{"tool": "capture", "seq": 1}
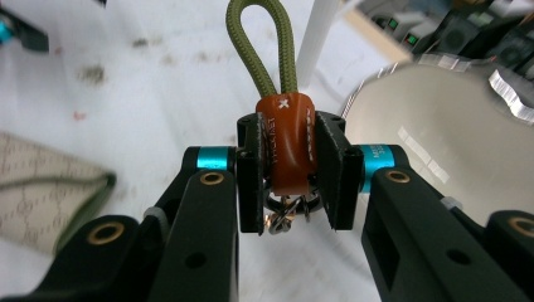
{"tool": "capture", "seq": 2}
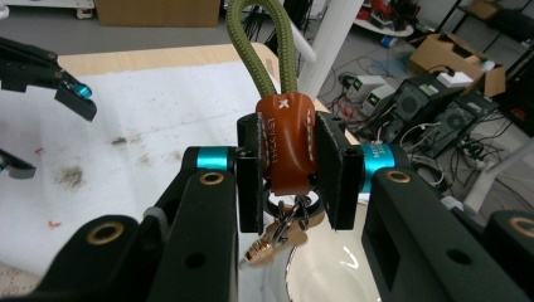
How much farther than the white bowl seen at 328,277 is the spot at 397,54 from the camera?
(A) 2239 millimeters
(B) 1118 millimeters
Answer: A
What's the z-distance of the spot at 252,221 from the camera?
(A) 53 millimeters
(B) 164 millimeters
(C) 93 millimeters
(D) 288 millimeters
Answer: C
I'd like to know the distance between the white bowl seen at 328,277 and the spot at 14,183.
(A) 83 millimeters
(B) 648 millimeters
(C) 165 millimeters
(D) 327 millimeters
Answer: D
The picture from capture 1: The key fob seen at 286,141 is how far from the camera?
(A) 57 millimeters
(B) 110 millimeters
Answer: B
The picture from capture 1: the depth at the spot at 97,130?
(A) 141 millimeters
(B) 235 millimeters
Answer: B
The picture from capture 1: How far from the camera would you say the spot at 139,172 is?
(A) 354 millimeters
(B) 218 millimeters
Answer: B
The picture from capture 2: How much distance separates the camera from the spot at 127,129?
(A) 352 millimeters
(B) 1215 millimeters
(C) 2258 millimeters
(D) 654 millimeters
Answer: A
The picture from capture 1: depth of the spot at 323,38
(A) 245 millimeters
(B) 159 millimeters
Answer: A
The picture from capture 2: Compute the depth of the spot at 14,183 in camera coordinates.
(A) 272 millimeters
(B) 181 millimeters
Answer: A
